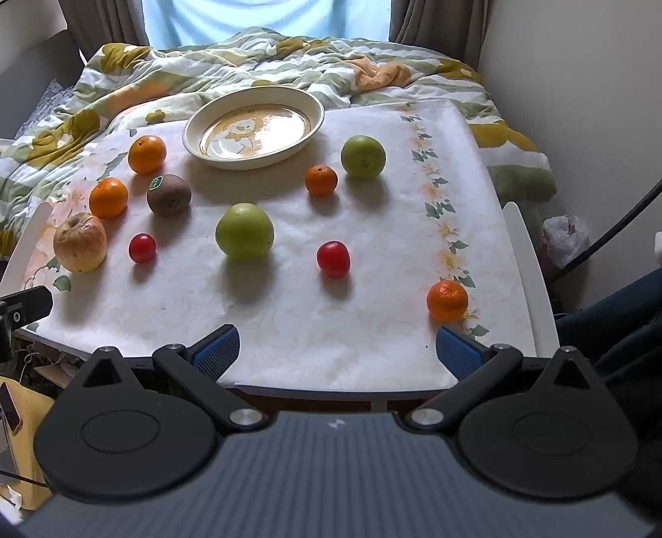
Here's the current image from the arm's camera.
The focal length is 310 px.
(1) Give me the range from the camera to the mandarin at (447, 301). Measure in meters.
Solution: 0.247
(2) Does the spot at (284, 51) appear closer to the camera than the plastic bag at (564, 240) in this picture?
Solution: No
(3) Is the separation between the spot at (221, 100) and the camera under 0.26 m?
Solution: No
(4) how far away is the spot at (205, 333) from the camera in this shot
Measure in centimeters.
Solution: 25.4
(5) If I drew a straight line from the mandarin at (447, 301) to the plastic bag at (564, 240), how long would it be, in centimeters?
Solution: 65.9
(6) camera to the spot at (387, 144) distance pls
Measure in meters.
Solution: 0.402
